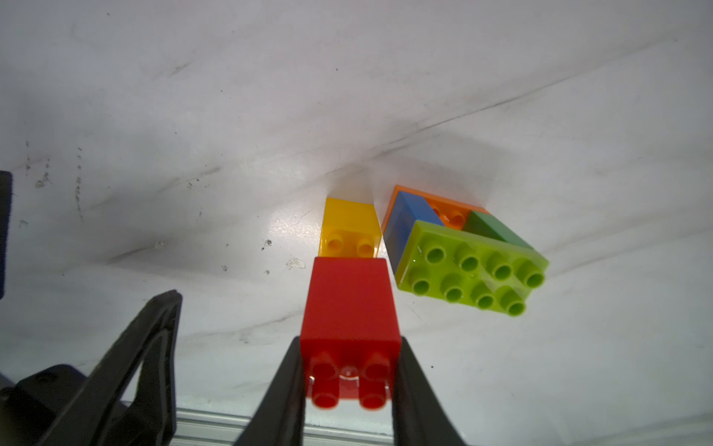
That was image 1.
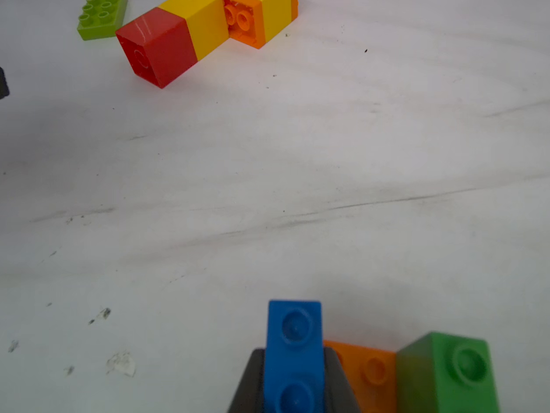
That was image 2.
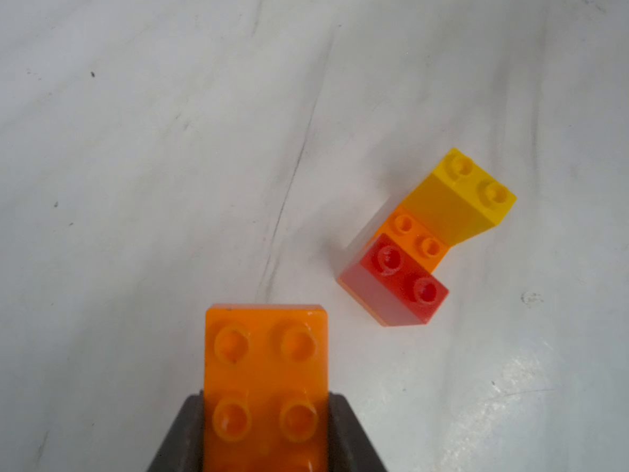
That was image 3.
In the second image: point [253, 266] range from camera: 14.7 centimetres
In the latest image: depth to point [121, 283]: 16.9 centimetres
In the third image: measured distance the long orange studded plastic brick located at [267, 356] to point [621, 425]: 18.7 centimetres
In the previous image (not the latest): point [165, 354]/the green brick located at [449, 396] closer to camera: The green brick located at [449, 396]
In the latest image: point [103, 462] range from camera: 15.1 centimetres
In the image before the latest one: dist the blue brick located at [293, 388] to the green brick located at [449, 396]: 4.1 centimetres
